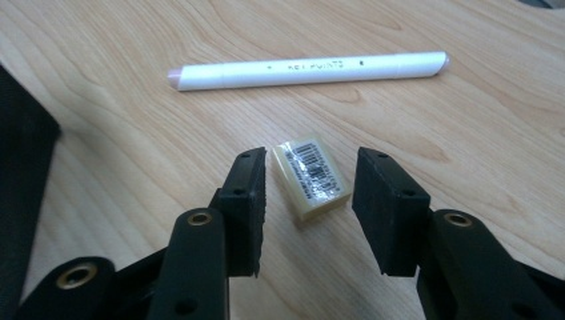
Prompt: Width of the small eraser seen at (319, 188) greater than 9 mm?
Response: yep

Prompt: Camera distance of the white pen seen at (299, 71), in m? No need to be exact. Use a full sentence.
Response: From where the picture was taken, the white pen seen at (299, 71) is about 0.15 m away.

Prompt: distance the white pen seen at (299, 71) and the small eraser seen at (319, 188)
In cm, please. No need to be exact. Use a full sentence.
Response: The distance separating the white pen seen at (299, 71) and the small eraser seen at (319, 188) is roughly 7 cm.

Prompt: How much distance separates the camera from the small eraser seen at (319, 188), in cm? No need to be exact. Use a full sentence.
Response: The estimated depth of the small eraser seen at (319, 188) from the camera is 11 cm.

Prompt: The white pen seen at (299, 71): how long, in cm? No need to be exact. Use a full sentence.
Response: A ruler laid along the white pen seen at (299, 71) would read about 14 cm.

